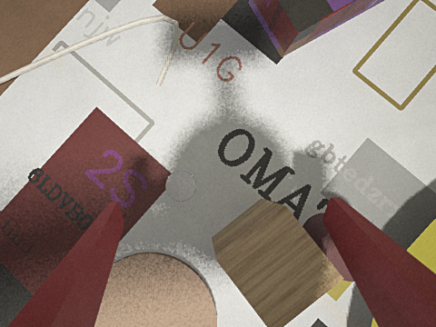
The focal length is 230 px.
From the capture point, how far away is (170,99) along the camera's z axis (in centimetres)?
15.6

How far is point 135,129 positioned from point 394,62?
0.604ft

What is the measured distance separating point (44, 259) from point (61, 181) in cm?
5.4

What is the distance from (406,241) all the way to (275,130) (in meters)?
0.11

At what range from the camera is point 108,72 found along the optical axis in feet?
0.50

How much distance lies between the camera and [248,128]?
16.0cm

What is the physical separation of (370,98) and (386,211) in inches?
3.00

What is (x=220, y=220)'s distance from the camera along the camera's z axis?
6.06 inches

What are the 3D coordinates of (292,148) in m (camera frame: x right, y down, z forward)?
(0.050, -0.010, 0.162)

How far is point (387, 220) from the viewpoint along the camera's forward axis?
0.16 m

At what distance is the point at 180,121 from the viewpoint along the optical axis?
0.16m

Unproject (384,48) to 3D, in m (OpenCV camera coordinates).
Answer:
(0.113, -0.079, 0.172)

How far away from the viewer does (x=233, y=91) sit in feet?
0.53

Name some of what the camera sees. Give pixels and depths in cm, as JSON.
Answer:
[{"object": "coaster", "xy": [155, 294], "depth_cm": 14.3}, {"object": "block", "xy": [274, 262], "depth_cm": 11.3}]

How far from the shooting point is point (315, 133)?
16.4cm
